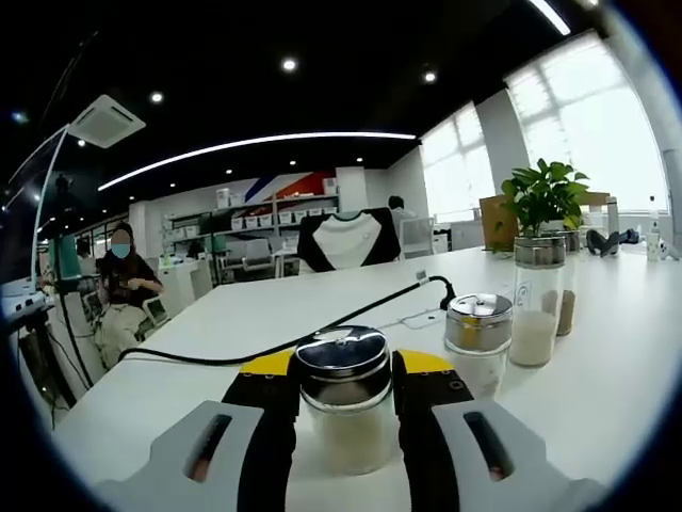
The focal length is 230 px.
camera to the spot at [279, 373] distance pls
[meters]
~0.080 m
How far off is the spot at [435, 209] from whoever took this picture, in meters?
~3.846 m
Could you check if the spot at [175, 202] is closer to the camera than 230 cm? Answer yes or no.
no
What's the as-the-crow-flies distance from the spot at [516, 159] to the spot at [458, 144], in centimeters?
~116.8 cm
